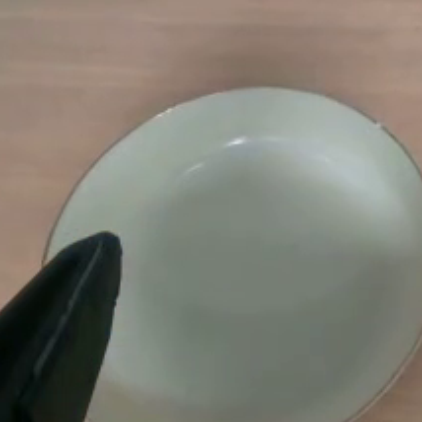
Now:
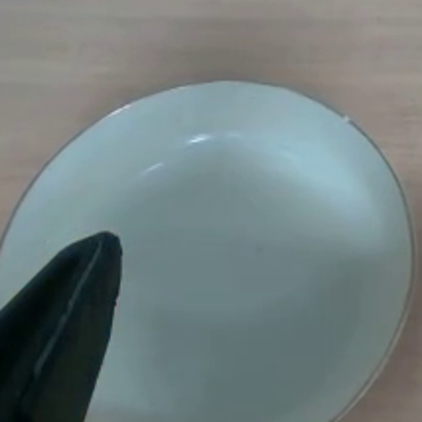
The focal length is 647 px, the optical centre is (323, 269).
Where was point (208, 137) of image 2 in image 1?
[246, 140]
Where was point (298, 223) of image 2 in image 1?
[330, 224]
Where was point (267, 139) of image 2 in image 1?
[302, 142]
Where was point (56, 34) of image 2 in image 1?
[103, 40]
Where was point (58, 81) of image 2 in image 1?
[104, 85]
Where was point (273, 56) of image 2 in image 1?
[309, 63]
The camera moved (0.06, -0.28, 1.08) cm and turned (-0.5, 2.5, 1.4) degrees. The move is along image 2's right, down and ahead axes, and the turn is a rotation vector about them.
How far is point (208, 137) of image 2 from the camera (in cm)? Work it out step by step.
In image 1: (246, 140)
Lens distortion: small
Corrected for the turn = (246, 140) rotated by (0.5, -2.5, -1.4) degrees = (214, 136)
Shift in x = 214 − 208 = 6 px, too small to triangulate
Depth by eye ≈ 27.4 cm
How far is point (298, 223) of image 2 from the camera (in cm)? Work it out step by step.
In image 1: (330, 224)
Lens distortion: small
Corrected for the turn = (330, 224) rotated by (0.5, -2.5, -1.4) degrees = (301, 218)
Shift in y = 218 − 223 = -5 px, too small to triangulate
Depth by eye ≈ 26.0 cm
